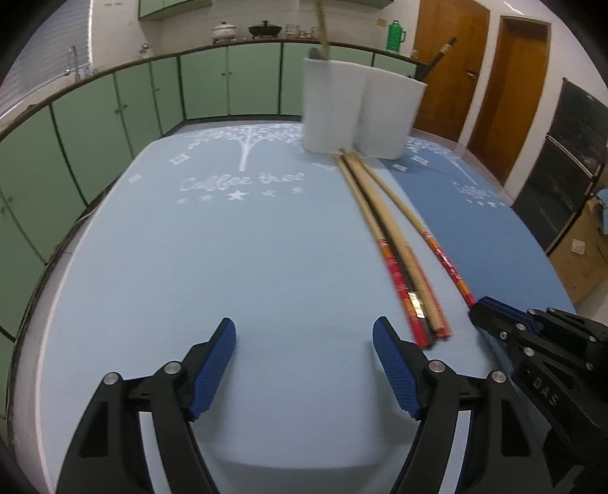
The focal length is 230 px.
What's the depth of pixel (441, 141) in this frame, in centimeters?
About 201.5 cm.
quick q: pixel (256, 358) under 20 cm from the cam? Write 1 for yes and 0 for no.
1
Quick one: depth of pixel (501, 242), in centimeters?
About 20.0 cm from the camera.
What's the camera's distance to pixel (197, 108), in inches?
That's 66.0 in.
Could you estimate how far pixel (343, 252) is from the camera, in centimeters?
It's roughly 17.0 cm from the lens.
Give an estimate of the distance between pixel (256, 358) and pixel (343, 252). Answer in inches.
I get 3.8 in.
